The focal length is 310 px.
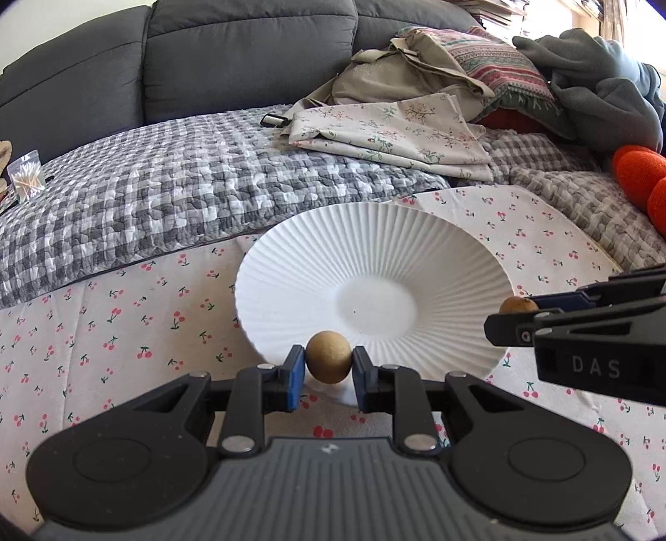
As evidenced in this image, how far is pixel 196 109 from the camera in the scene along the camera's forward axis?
640mm

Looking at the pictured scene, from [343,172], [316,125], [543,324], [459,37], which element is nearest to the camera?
[543,324]

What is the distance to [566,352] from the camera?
0.250 ft

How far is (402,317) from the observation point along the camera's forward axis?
247 millimetres

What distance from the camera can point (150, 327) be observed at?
238mm

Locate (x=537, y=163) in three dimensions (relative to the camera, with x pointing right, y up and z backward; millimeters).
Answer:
(400, 224, -468)

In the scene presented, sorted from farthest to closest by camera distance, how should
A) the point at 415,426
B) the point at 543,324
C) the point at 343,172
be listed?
the point at 343,172 > the point at 543,324 > the point at 415,426

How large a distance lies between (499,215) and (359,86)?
43.3 cm

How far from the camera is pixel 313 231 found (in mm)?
288

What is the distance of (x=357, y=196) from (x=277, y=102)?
1.644 ft

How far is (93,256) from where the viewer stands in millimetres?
276

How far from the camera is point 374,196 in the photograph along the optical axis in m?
0.363

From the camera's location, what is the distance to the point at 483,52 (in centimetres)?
49.3

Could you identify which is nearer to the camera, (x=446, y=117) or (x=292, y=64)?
(x=446, y=117)

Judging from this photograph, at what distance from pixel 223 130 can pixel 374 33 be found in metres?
0.575

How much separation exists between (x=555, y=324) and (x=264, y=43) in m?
0.836

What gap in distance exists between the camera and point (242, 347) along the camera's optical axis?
0.226 meters

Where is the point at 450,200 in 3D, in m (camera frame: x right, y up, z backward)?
(0.153, 0.100, -0.363)

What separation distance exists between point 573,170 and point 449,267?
514mm

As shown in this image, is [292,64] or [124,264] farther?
[292,64]

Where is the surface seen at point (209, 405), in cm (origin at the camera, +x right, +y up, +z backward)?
(-3.8, -4.0, -8.7)

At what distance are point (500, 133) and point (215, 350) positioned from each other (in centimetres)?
61.0
